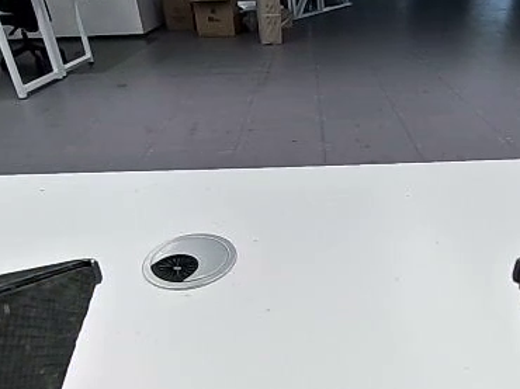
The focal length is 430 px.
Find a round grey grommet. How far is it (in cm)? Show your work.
Pixel: (189, 261)
Edges: (142, 267), (235, 256)
Size in pixels = sqrt((235 - 142)^2 + (267 - 256)^2) = 94 px
Real size: about 6.0 cm
Distance from the camera = focal length * real size / size in pixels = 430 * 6.0 / 94 = 27.4 cm
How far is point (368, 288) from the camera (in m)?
0.254
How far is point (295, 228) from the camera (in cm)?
30.8
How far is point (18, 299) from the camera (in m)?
0.074
